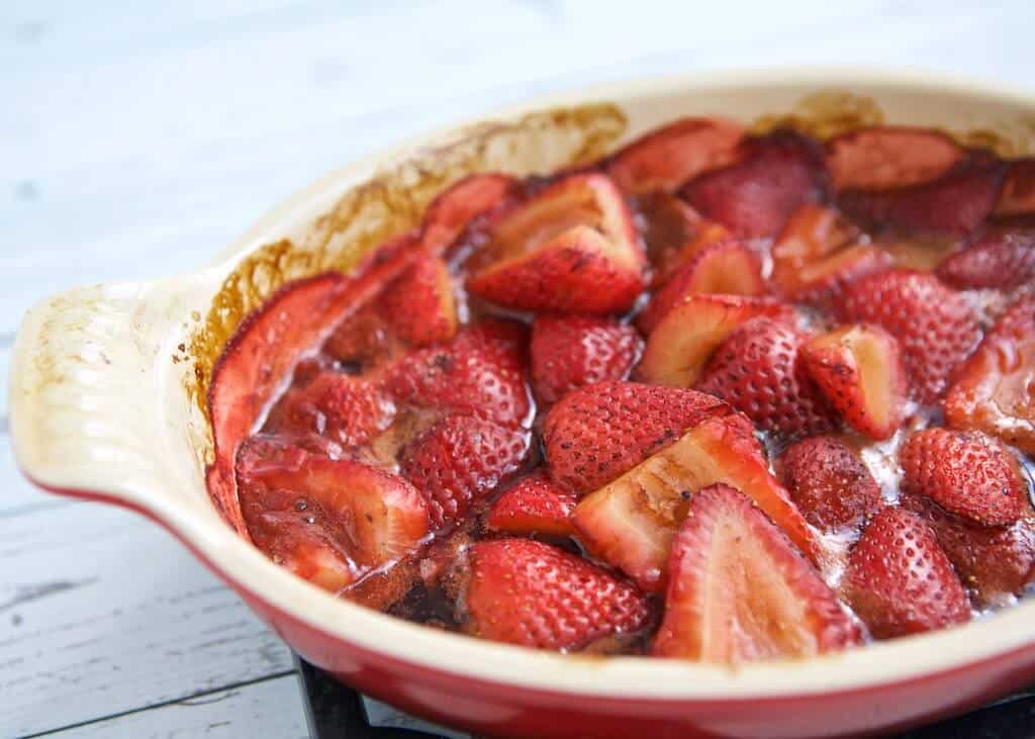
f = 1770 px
Question: I'd like to know how much farther the spot at pixel <562, 187> is than the sliced strawberry at <667, 489> from where the camera is. Use cm. Round it.
Answer: 7 cm.

Question: need distance the sliced strawberry at <667, 489> to the spot at pixel <410, 598>
Use cm. Round it.
Answer: 4 cm.

Question: Which is nearer in depth, the spot at pixel <410, 598> or the spot at pixel <362, 240>?
Answer: The spot at pixel <410, 598>.

Question: The spot at pixel <904, 478> — depth, in cm? Round it.
Answer: 28 cm.

Question: Distance, the spot at pixel <904, 478> to the spot at pixel <562, 187>, in cm? Round it.
Answer: 9 cm.

